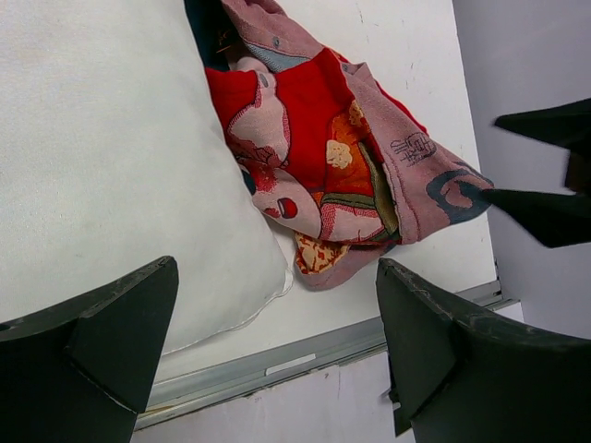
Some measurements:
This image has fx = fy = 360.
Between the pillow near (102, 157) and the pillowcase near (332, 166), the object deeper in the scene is the pillowcase.
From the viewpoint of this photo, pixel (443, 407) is 8 centimetres away.
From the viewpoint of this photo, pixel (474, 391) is 7 centimetres away.
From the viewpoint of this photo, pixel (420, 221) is 43 centimetres away.
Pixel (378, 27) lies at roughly 60 centimetres from the camera.
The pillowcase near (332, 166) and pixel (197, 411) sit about 29 centimetres from each other.
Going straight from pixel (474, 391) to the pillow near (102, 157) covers 20 centimetres.
